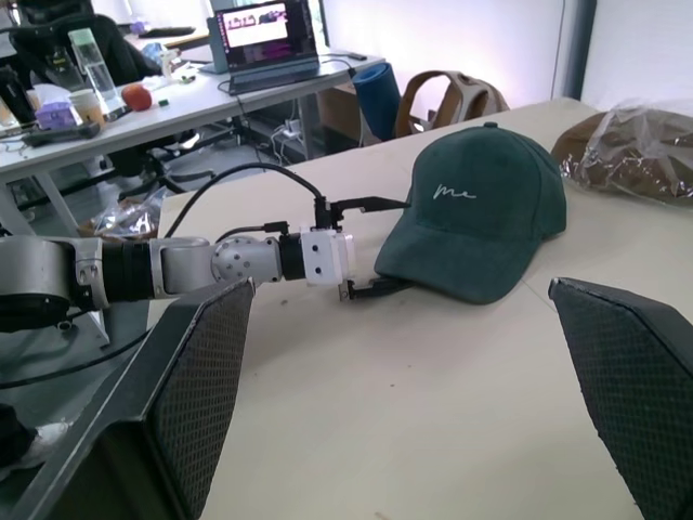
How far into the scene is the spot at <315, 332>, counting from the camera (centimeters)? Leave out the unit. 43
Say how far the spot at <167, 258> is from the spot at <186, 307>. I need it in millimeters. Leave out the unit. 339
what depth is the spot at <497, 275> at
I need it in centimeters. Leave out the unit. 46
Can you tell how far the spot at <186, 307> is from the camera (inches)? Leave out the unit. 3
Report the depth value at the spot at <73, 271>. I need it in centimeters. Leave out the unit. 36
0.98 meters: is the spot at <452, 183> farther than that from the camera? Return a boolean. false
